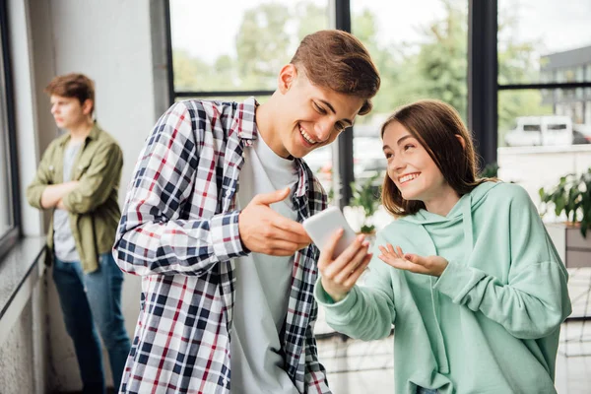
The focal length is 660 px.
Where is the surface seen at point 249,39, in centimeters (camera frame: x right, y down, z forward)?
(-29, -98, 410)

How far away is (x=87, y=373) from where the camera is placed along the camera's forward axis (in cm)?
331

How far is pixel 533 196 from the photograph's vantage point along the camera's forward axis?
4449 millimetres

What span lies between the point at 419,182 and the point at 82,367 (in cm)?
241

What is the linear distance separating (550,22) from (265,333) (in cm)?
385

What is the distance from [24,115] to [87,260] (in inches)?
36.5

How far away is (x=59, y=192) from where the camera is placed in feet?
9.99

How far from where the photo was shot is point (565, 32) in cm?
443

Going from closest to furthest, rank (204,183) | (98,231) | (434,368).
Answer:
(204,183)
(434,368)
(98,231)

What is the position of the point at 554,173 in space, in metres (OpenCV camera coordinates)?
(1.75, -0.16, 4.46)

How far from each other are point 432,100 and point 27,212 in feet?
8.43

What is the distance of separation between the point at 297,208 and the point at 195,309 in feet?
1.07

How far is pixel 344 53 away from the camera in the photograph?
128cm

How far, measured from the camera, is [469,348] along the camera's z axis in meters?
1.41

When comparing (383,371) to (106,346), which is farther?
(383,371)

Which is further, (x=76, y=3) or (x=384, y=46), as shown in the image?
(x=384, y=46)

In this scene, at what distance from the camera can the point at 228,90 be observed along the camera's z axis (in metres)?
4.07

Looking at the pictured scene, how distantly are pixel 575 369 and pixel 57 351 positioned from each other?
9.56ft

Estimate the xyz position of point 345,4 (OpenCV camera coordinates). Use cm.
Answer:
(31, -120, 408)

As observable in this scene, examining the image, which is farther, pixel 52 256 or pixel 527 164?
pixel 527 164

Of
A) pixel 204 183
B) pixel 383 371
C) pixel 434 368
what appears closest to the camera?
pixel 204 183

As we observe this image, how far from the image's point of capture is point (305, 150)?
1313 millimetres

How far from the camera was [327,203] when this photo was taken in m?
1.50
